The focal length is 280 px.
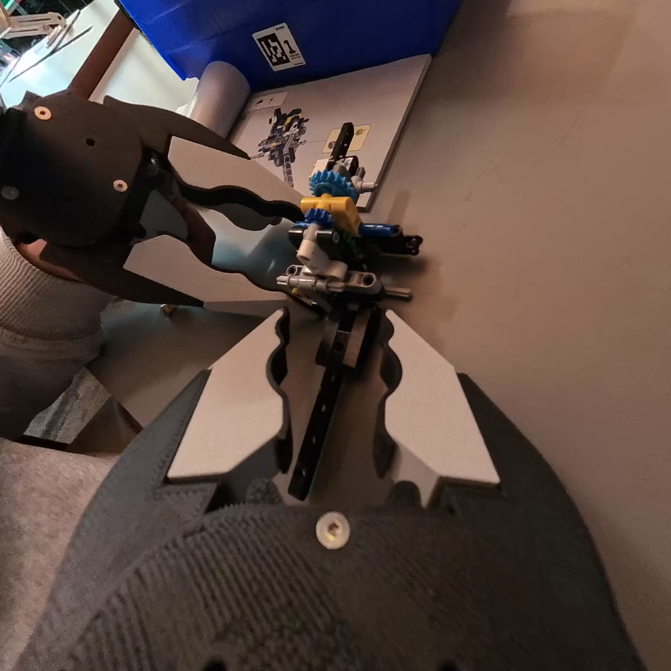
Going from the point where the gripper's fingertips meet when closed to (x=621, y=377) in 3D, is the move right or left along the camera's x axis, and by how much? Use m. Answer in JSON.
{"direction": "right", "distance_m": 0.109}

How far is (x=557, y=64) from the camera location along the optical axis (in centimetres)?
15.9

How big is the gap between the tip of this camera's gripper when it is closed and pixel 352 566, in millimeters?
119

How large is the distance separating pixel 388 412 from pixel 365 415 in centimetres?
7.1

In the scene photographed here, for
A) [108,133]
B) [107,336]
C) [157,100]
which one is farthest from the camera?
[157,100]

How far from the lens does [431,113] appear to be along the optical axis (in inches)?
7.37

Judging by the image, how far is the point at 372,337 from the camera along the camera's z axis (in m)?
0.154

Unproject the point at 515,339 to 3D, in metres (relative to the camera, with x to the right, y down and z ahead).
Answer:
(0.081, 0.002, 0.127)

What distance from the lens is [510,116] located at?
0.531ft

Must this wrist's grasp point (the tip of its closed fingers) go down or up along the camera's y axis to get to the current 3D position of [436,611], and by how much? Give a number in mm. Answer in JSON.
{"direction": "down", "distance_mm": 55}

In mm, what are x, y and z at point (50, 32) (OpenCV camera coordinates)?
(-927, -985, 916)

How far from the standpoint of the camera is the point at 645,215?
0.120m

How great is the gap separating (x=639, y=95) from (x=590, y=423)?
0.160 metres

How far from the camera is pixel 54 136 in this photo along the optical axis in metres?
0.131

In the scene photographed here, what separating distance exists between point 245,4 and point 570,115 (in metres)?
0.246

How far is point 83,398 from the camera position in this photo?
157.4 cm

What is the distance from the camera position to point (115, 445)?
0.242 meters

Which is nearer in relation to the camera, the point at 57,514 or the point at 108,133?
the point at 108,133

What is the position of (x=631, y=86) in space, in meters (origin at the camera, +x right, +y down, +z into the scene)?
(0.145, -0.122, 0.138)

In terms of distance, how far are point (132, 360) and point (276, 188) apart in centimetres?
19.7

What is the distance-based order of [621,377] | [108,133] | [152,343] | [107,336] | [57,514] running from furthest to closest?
[107,336] → [152,343] → [57,514] → [108,133] → [621,377]

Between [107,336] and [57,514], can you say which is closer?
[57,514]

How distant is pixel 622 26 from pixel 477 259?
0.484ft

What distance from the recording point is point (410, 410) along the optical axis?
0.078m

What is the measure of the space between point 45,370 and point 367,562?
0.311 meters

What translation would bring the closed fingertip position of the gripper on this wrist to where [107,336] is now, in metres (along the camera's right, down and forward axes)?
(-0.224, 0.016, 0.123)

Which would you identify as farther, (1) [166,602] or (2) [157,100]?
(2) [157,100]
